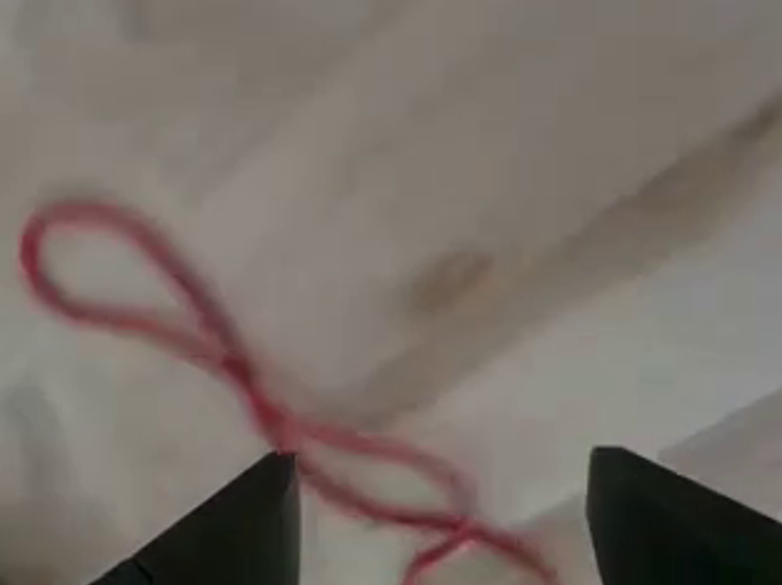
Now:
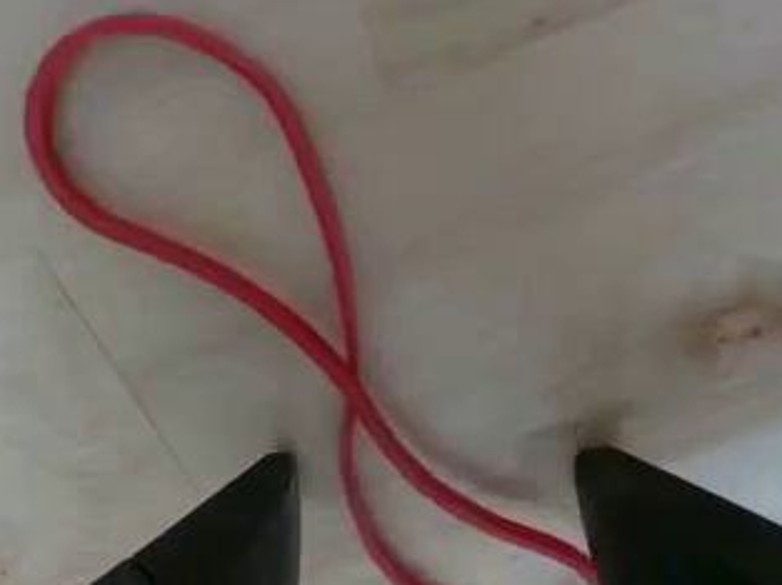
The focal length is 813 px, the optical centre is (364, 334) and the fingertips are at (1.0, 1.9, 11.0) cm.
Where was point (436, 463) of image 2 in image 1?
[323, 413]
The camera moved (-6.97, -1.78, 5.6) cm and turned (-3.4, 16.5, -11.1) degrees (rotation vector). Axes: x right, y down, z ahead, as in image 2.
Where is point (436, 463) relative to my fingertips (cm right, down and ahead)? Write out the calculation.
Match in image 1: (323, 413)
Lens distortion: small
Corrected for the turn = (323, 413) rotated by (3.4, -16.5, 11.1) degrees = (69, 334)
Shift in x = 69 − 436 = -367 px
Pixels from centre = 69 − 364 = -295 px
Depth = (focal length × move right − pixels from centre × move ahead) / shift = (813 × (-6.97) − (-295) × 5.6) / (-367) = (-5666.61 − (-1652)) / (-367) = -4014.61 / (-367) = 10.9 cm
Right of the camera = (x − centre x) × depth / focal length = (436 − 364) × 10.9 / 813 = 1.0 cm
Down from the camera = (y − centre y) × depth / focal length = (463 − 334) × 10.9 / 813 = 1.7 cm
From the fingertips = (right, down, depth) − fingertips = (1.0, 1.7, 10.9) − (1.0, 1.9, 11.0) = (0.0, -0.2, -0.1) cm
Would closing now pinch that exact spot? yes
